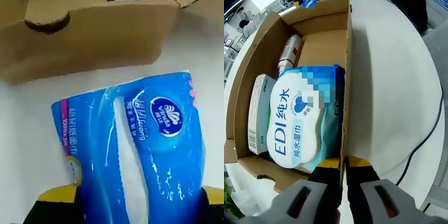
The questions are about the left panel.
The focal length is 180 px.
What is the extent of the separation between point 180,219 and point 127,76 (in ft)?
0.43

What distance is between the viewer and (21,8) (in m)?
0.17

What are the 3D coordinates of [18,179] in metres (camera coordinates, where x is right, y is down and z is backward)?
(-0.099, 0.069, -0.162)

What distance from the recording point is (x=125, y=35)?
0.367 feet

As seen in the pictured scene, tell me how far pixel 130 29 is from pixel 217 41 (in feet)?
0.43

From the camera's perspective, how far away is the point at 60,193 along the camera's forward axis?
0.306ft

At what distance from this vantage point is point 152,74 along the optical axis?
0.17m

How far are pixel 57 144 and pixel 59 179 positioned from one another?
1.34 inches

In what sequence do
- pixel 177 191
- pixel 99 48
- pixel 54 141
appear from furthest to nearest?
pixel 54 141, pixel 99 48, pixel 177 191

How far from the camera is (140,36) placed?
114 mm

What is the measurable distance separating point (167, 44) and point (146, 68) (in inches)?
1.48

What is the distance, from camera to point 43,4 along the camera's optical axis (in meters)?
0.19

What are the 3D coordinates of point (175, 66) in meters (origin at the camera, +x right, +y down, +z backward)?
(0.063, -0.045, -0.170)

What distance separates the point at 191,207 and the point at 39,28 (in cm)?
13.1

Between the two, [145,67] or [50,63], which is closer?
[50,63]

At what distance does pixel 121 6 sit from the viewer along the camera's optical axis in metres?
0.08

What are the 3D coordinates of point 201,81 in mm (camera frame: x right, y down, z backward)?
(90, -31, -167)

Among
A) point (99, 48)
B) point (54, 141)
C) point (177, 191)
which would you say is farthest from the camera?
point (54, 141)

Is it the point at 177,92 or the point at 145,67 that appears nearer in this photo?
the point at 177,92

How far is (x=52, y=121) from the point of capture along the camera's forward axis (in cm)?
16.8

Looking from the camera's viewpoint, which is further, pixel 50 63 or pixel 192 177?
pixel 50 63

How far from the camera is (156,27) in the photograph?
0.10 meters

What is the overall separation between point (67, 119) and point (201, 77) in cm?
14.0
